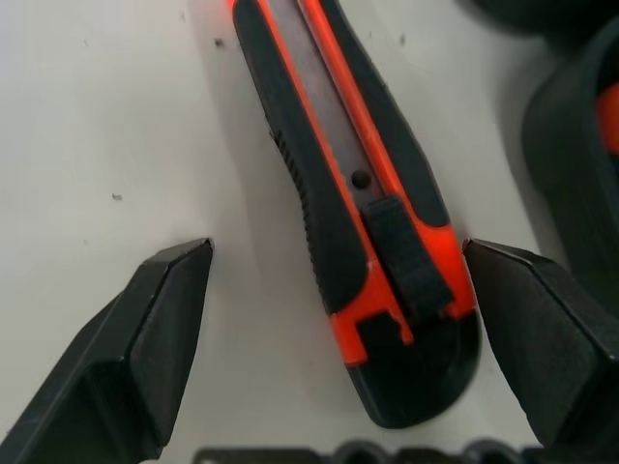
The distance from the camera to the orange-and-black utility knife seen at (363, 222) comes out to 4 inches.
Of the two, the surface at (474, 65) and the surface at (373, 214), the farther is the surface at (474, 65).
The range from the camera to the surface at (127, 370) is 2 inches.
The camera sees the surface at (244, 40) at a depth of 4 inches.
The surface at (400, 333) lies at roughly 3 inches from the camera.
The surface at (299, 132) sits 4 inches from the camera.
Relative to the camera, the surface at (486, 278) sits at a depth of 4 inches.
